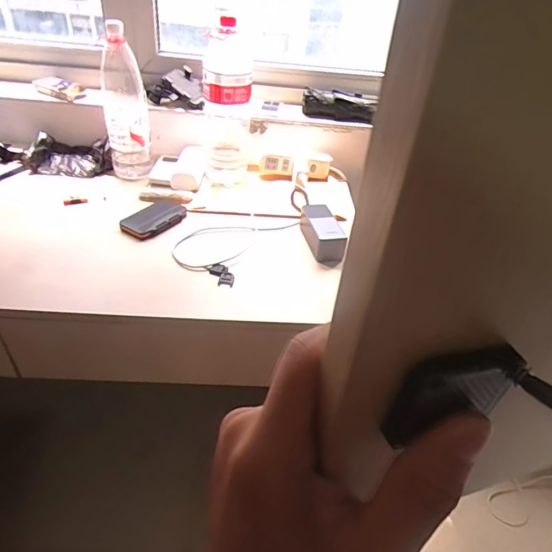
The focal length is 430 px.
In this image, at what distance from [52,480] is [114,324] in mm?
794

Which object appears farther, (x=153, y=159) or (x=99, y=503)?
(x=99, y=503)

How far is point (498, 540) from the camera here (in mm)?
1139

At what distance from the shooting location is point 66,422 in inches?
45.85

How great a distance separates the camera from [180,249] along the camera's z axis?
78.7 centimetres

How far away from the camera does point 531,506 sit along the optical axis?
116.8 centimetres

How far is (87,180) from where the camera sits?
3.191ft

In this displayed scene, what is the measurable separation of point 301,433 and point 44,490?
1.320 metres

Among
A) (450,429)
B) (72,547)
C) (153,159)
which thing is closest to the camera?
(450,429)

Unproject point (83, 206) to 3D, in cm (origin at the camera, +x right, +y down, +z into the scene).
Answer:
(-39.9, -14.4, 88.0)

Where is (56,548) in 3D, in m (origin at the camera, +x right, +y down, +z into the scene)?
(-0.580, 0.721, 1.124)

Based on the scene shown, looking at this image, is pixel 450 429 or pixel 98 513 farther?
pixel 98 513

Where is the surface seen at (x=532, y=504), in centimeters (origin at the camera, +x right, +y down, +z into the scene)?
(70.6, 62.7, 116.8)

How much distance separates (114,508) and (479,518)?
3.330 ft

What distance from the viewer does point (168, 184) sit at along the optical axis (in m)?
0.960

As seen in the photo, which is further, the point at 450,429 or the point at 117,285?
the point at 117,285

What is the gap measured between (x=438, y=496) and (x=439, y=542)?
126.6 cm

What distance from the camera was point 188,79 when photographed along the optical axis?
102.3 cm

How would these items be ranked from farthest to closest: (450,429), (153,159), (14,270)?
(153,159) → (14,270) → (450,429)

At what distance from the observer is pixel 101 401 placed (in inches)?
46.06

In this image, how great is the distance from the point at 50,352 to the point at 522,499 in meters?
1.268

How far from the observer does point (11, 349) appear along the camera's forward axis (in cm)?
69.2

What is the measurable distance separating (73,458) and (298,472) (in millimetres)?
1296
